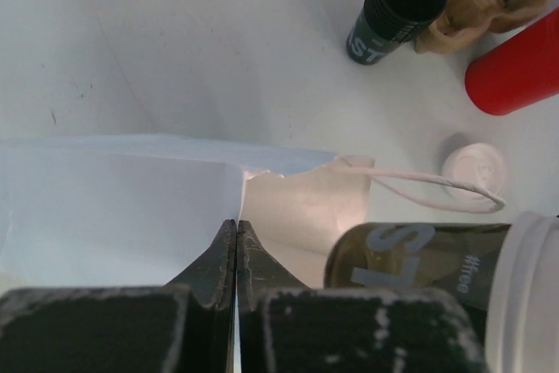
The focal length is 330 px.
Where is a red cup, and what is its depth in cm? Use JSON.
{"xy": [519, 75], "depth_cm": 46.7}
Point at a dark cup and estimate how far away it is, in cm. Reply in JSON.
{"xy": [390, 21], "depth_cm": 41.0}
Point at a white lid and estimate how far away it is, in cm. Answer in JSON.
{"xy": [475, 165], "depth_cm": 50.3}
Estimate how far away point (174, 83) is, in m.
0.491
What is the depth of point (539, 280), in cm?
11.0
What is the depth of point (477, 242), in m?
0.134
